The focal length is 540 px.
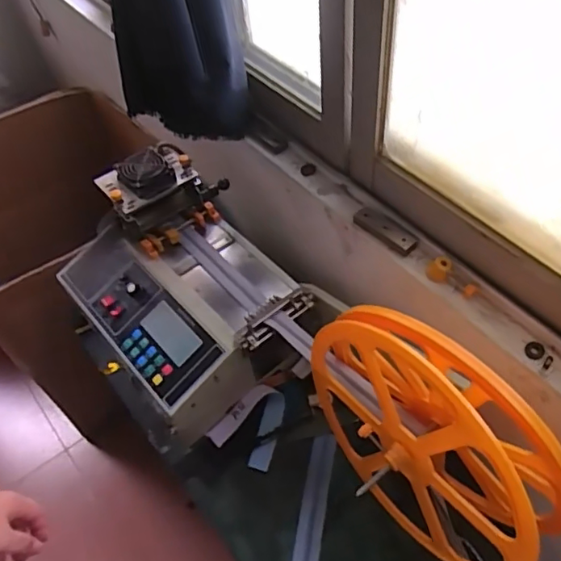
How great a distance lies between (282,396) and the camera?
934 mm

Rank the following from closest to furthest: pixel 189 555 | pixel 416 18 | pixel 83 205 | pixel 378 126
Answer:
pixel 416 18 → pixel 378 126 → pixel 189 555 → pixel 83 205

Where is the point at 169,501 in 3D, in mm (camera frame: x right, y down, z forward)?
(-265, 537, 1316)

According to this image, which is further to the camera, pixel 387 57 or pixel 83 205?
pixel 83 205

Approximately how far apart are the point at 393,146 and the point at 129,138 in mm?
807

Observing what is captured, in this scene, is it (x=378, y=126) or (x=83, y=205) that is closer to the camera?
(x=378, y=126)

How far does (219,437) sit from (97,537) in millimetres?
606

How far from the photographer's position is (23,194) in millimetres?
1365

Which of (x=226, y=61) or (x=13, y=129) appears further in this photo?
(x=13, y=129)

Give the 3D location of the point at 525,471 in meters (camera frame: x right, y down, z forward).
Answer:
(0.274, 0.214, 0.575)

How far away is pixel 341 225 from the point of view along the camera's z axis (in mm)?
834

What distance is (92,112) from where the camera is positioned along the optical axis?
1327mm

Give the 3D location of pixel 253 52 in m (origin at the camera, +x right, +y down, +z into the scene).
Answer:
(-0.045, -0.394, 0.962)

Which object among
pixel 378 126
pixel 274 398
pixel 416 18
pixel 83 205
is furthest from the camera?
pixel 83 205

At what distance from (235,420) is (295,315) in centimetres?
22.0

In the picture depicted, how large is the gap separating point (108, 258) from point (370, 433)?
0.59 m

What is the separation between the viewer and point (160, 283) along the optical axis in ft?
3.07

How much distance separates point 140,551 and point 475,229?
1.08 m

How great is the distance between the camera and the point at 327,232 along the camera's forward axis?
0.88 meters

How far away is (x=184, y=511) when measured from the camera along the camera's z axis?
130.0cm

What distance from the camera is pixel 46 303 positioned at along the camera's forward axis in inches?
41.21

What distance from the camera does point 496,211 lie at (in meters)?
0.66

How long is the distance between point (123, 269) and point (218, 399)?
0.28 m
